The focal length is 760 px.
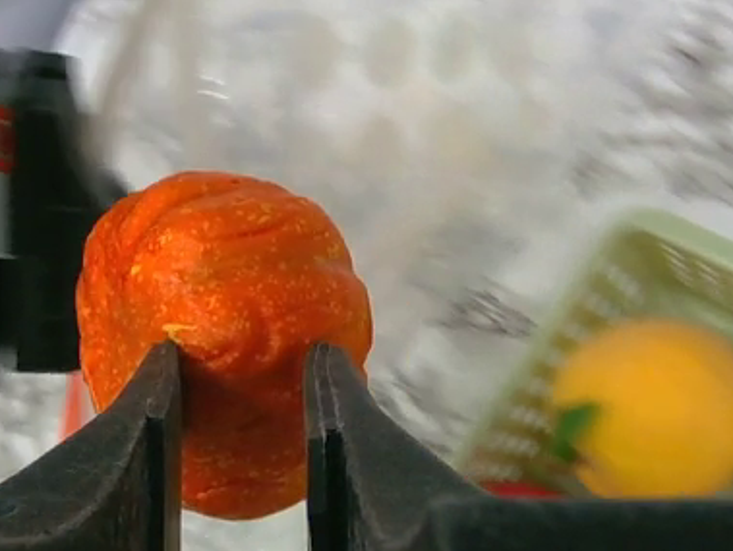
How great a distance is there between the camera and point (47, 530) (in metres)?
0.062

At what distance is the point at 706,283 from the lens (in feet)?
1.114

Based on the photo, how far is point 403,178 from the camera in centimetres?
47.6

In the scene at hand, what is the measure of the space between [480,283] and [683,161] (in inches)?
4.70

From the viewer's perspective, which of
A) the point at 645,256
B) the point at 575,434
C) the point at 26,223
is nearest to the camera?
the point at 26,223

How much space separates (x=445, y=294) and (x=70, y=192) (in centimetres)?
25.8

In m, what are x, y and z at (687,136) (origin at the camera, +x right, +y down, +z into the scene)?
(0.160, -0.070, 0.399)

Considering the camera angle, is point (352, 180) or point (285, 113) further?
point (285, 113)

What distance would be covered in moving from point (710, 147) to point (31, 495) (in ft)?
1.267

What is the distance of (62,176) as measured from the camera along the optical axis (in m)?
0.225

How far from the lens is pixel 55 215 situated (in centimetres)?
23.0

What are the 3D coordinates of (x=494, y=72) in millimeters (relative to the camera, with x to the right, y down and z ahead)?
(75, -121, 461)

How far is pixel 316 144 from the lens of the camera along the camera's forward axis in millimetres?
516

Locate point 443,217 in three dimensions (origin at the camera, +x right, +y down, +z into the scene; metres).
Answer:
(0.044, -0.034, 0.456)

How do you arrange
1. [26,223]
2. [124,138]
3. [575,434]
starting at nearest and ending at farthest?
[26,223] → [575,434] → [124,138]

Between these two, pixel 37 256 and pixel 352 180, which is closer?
pixel 37 256

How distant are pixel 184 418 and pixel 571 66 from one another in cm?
36.5

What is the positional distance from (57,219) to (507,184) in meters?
0.276

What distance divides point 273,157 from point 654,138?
248 millimetres

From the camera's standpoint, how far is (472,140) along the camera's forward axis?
458mm

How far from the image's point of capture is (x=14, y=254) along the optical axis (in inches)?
8.78

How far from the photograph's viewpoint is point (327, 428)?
10.1 centimetres

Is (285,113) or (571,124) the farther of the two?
(285,113)
